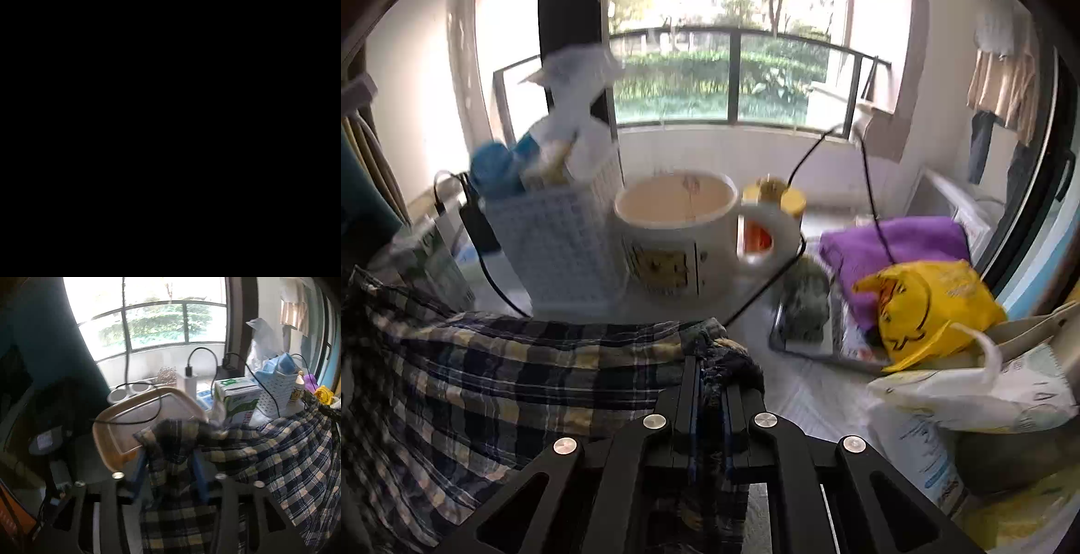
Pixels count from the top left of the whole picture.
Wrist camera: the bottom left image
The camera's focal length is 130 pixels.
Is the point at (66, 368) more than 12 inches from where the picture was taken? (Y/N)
N

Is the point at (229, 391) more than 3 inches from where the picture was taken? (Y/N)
Y

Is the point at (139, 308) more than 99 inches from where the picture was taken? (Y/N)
N

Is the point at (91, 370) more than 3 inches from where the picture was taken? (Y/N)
Y

